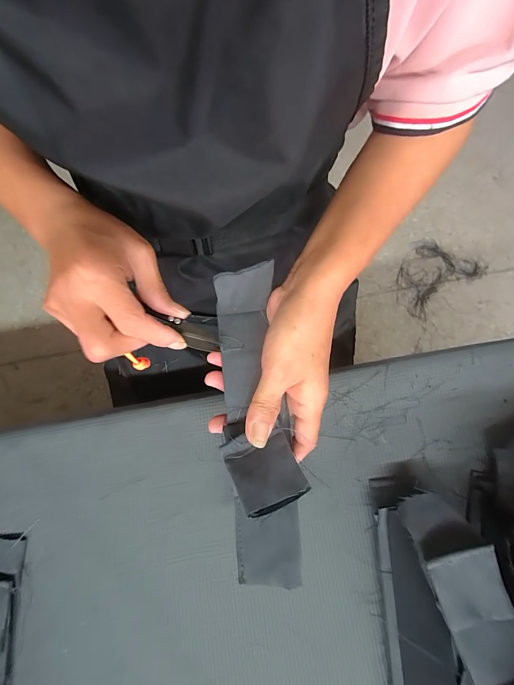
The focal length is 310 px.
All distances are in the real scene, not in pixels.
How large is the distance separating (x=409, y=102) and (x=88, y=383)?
1237 mm

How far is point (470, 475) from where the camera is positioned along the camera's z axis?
278mm

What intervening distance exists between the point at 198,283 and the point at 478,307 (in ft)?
4.264

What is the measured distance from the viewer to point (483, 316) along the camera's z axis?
1.194 m

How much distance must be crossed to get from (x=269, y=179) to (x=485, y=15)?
14.4 centimetres

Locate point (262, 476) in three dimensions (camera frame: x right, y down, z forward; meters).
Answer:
(0.004, 0.083, 0.188)

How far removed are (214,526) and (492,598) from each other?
21.0 cm

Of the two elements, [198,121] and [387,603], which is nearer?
[198,121]

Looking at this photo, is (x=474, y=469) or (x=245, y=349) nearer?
(x=245, y=349)

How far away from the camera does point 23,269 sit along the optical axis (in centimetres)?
125.2

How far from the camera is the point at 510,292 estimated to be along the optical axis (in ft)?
4.077

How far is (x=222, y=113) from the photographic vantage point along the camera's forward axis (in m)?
0.159

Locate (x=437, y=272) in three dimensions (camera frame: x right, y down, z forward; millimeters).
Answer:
(738, -286, 1250)

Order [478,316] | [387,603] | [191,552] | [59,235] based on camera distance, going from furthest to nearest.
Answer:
[478,316]
[191,552]
[387,603]
[59,235]

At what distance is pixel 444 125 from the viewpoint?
215mm

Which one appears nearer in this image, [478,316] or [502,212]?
[478,316]

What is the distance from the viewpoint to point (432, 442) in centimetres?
28.6

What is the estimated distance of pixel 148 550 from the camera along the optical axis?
0.281 metres

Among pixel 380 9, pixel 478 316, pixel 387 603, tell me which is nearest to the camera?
pixel 380 9

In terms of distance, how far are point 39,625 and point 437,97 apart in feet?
1.680

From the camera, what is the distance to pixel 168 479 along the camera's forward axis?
288 millimetres

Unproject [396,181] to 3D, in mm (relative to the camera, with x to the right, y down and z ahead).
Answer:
(97, -112, 212)
